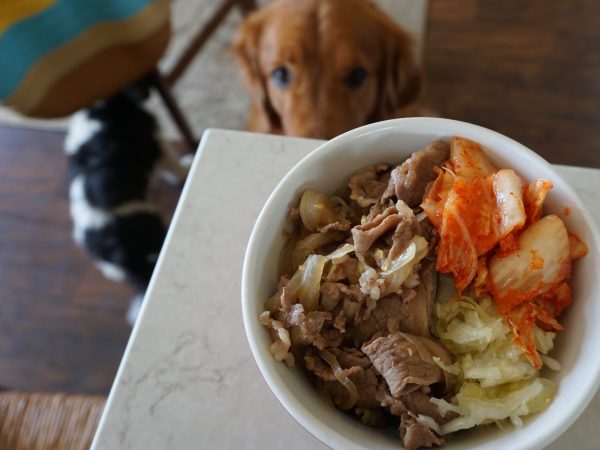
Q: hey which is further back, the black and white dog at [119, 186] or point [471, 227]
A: the black and white dog at [119, 186]
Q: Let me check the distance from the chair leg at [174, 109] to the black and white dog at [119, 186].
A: 0.23 m
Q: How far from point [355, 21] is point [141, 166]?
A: 0.48 m
